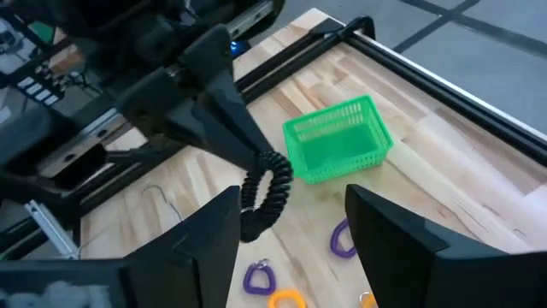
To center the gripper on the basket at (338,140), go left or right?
right

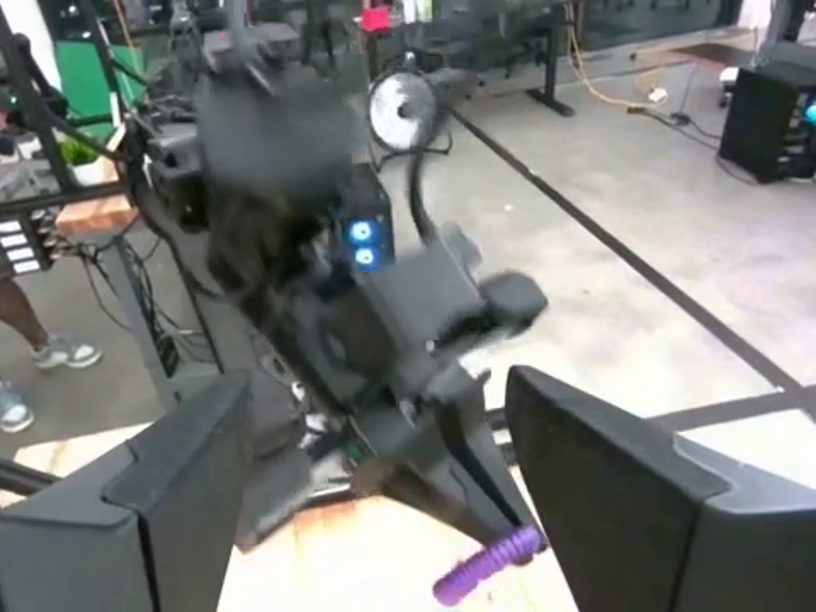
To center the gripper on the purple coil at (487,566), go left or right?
right

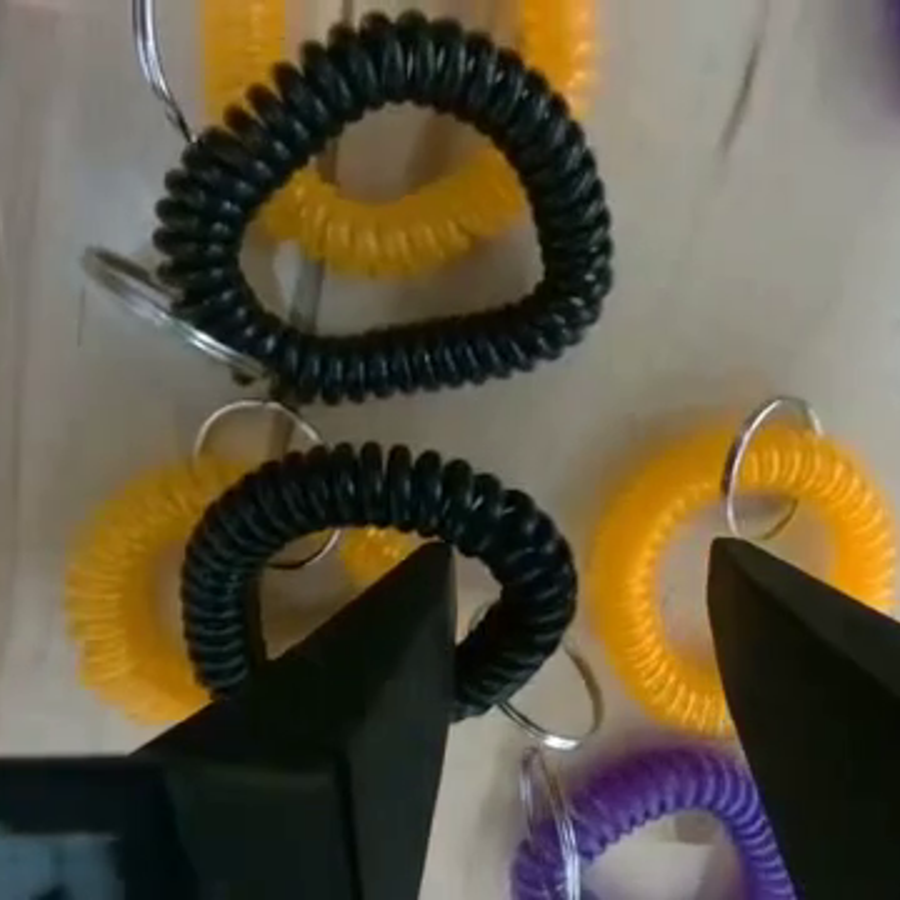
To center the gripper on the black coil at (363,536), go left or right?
left

